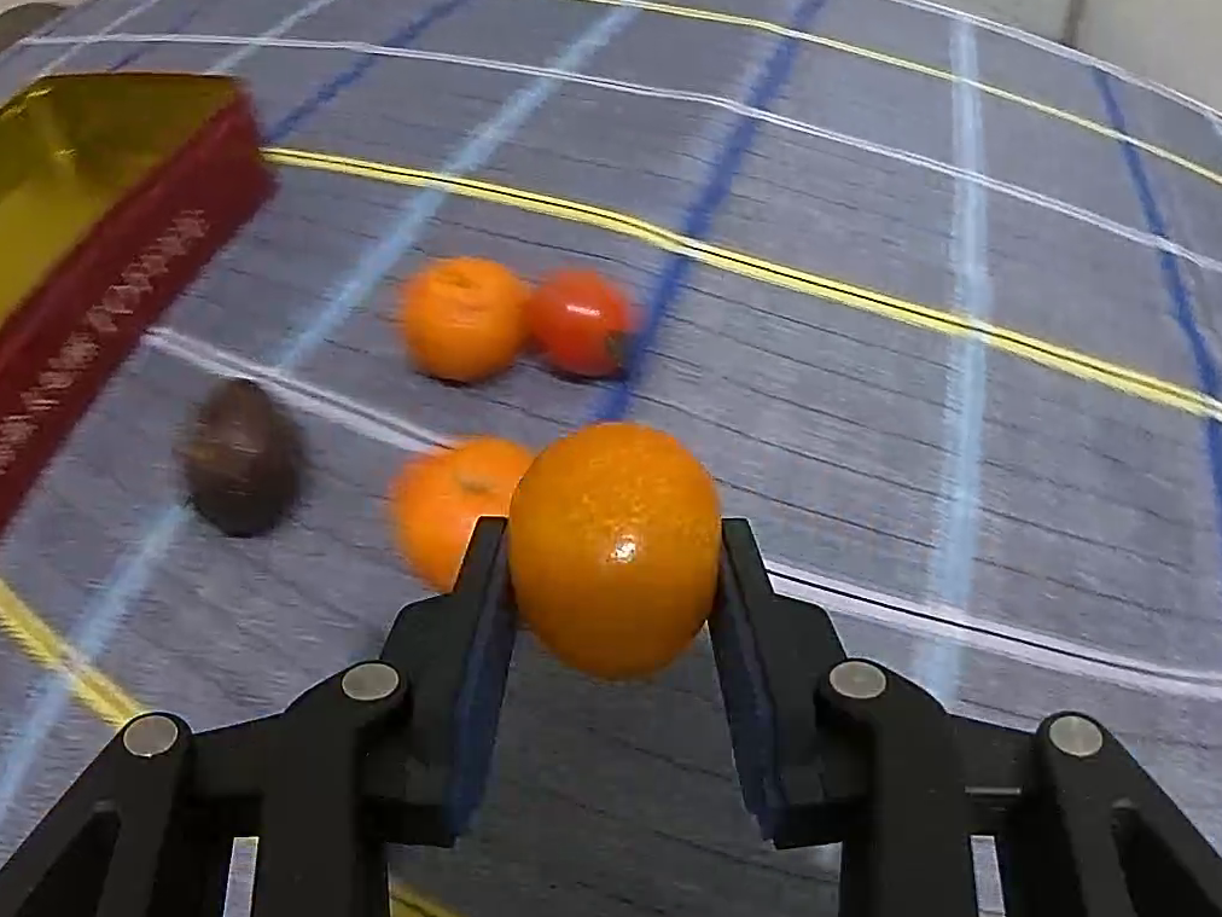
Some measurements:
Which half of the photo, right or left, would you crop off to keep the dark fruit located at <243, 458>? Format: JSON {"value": "right"}
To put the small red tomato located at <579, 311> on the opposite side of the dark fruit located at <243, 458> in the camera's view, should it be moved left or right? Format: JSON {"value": "left"}
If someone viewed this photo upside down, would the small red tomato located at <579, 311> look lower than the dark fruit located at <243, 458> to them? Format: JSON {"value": "yes"}
